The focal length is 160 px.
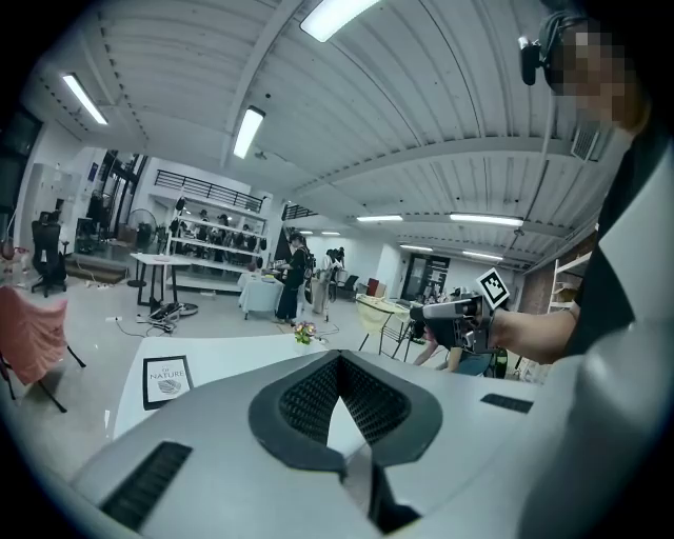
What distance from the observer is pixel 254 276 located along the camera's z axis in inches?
100.73

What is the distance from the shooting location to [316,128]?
1.72 meters

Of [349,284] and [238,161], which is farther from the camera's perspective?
[349,284]

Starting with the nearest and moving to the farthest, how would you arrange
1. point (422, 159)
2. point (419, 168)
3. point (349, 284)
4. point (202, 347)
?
1. point (202, 347)
2. point (422, 159)
3. point (419, 168)
4. point (349, 284)

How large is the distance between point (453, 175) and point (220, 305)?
4505mm

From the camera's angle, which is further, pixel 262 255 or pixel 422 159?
pixel 262 255

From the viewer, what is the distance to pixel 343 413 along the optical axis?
0.42m

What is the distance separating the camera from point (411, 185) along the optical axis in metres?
2.56

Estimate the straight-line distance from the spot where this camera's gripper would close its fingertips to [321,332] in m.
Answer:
2.94

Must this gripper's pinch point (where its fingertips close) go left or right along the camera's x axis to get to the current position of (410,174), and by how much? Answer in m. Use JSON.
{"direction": "right", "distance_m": 1.186}

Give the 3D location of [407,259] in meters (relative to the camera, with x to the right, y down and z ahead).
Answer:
(2.339, -0.418, 5.086)

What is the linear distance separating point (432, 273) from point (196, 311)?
19.336 feet

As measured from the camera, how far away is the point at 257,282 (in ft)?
7.84

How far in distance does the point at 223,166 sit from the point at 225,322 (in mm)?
3280

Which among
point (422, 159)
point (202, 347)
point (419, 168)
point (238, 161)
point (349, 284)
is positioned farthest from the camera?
point (349, 284)

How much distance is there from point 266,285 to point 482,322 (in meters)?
2.71

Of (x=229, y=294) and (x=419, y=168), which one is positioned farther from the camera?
(x=229, y=294)

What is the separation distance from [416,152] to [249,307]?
3.31 m

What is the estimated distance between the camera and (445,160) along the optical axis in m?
1.65

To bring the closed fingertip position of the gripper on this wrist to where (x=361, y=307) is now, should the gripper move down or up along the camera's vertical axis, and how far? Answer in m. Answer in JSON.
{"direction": "down", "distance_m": 0.319}

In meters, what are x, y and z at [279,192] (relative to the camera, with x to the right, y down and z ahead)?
(-1.563, -2.167, 3.910)

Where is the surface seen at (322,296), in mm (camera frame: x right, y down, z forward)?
(-348, 585, 3756)

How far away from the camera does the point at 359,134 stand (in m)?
1.70

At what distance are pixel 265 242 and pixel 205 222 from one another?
4.465 ft

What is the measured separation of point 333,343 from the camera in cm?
251.6

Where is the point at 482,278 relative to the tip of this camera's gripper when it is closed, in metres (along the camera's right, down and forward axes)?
(0.279, -0.040, 0.140)

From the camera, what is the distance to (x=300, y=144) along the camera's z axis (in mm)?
2116
